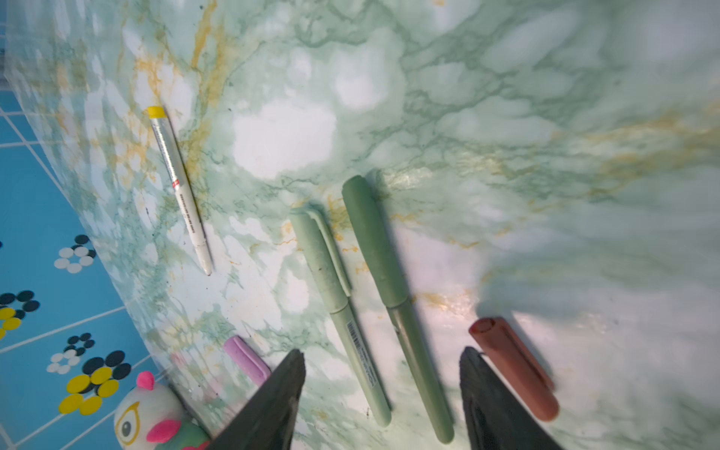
<question>Which of the two, the pale green pen at <316, 242> or the yellow cap at <156, 113>, is farther from the gripper's fingertips right now?</question>
<answer>yellow cap</answer>
<question>The brown cap at <506, 350> doesn't move. Which way, right or left, does the pink pen cap at <253, 366> need to travel in the image to reach it?</question>
<answer>right</answer>
<question>Starting from the dark green pen at <373, 242>, which way in the image do you go to reach the pink pen cap at <253, 366>: up or down?</question>
<answer>down</answer>
<question>In the frame, which way do you look from the brown cap at <506, 350> to find the dark green pen at <373, 242>: down or up?</question>
<answer>up</answer>
<question>Which direction, right or left, gets the dark green pen at <373, 242> over to the pink pen cap at <253, 366>?</question>
<answer>left</answer>
<question>The brown cap at <506, 350> is where the pink pen cap at <253, 366> needs to go. Does it have to move closer to the camera or farther from the camera?</question>
<answer>closer</answer>
<question>Does moving the dark green pen at <373, 242> to where the pink pen cap at <253, 366> is mean moving it farther from the camera or closer to the camera?</question>
<answer>farther</answer>
